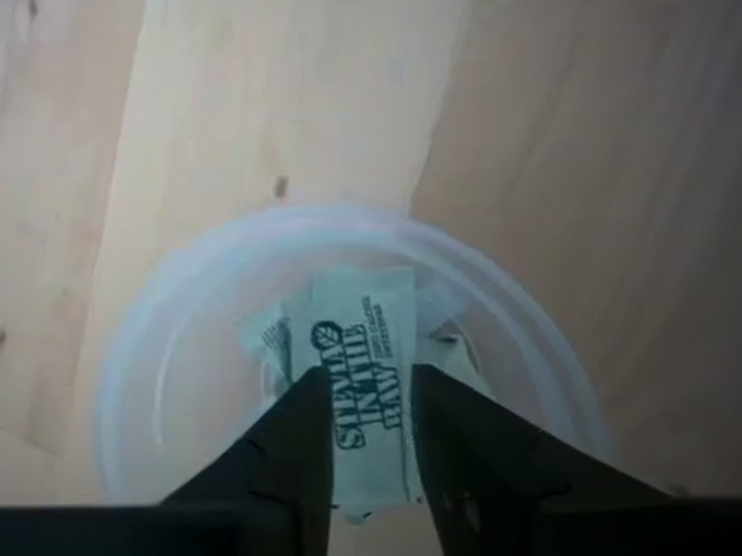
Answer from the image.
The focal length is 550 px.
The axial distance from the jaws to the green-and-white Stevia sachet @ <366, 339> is 2.7 cm.
